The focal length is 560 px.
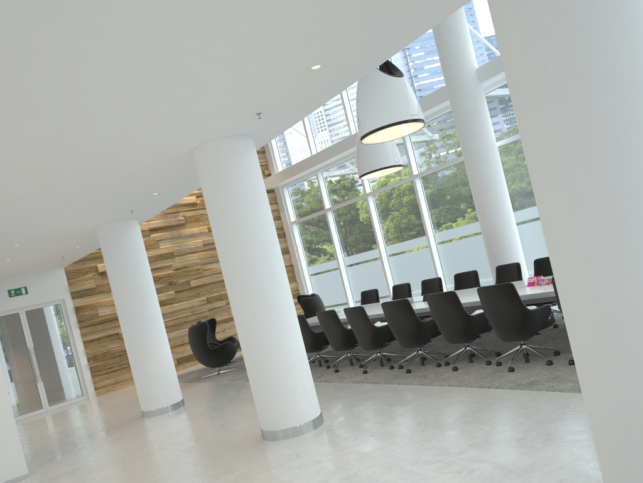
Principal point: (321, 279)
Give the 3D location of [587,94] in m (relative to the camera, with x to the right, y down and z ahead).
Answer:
(1.16, -0.81, 2.42)

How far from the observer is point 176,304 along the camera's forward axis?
47.0ft

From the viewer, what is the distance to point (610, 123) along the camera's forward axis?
2403 mm

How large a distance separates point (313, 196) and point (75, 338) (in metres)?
7.15

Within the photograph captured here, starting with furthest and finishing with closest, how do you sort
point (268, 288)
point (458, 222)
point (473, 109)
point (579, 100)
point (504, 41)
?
point (458, 222) → point (473, 109) → point (268, 288) → point (504, 41) → point (579, 100)

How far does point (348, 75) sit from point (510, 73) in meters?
2.23

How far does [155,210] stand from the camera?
869 centimetres

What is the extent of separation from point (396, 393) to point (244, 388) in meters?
3.52

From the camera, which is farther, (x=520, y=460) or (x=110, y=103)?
(x=110, y=103)

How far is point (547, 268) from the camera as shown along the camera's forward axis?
324 inches

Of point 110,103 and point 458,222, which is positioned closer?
point 110,103

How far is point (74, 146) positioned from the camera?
15.7 ft

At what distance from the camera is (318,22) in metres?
3.57

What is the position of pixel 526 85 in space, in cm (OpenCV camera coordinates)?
(96, -91, 261)

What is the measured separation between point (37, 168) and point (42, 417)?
8.30 meters

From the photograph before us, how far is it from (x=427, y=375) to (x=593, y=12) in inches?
197

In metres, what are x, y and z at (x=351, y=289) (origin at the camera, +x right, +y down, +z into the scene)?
(0.83, 0.26, 15.21)

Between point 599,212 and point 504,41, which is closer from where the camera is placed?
point 599,212

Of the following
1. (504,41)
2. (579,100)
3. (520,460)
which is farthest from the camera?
(520,460)

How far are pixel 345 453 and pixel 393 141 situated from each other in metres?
6.95

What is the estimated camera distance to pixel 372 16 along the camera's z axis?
367 centimetres

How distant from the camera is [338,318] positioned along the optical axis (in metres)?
8.33

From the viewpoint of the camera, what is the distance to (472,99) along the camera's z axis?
1043 centimetres
